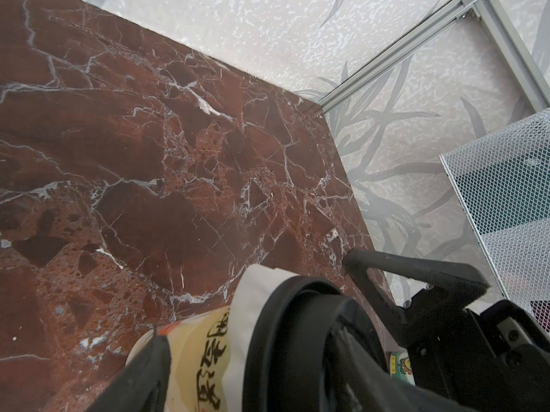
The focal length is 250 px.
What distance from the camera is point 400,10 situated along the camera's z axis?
561 mm

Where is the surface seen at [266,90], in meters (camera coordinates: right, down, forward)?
(-0.020, -0.228, 0.529)

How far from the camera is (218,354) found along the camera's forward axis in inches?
4.23

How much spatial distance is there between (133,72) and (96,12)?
0.249 feet

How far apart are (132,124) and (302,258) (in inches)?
12.17

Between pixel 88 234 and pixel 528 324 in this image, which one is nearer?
pixel 528 324

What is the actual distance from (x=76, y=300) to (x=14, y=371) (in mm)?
50

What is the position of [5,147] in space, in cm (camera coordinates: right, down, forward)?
(-21.5, -4.4, 17.7)

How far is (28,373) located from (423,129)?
30.70 inches

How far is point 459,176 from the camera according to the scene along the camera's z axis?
20.57 inches

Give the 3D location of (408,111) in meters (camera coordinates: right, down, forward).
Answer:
(0.331, -0.224, 0.669)

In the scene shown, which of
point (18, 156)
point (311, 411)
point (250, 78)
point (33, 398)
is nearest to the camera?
point (311, 411)

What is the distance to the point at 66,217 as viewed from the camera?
0.19m

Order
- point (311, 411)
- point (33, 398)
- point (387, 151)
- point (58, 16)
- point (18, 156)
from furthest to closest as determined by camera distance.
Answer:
point (387, 151) > point (58, 16) > point (18, 156) > point (33, 398) > point (311, 411)

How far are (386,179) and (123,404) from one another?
0.74 meters

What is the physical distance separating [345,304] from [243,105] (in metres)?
0.41

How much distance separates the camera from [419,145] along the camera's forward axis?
66.3 cm

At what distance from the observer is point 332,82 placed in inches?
27.93

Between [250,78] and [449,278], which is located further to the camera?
[250,78]

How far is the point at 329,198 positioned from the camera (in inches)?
22.74

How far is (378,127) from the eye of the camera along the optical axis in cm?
71.3

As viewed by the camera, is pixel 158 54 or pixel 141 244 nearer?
pixel 141 244

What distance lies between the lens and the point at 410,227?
0.69 metres
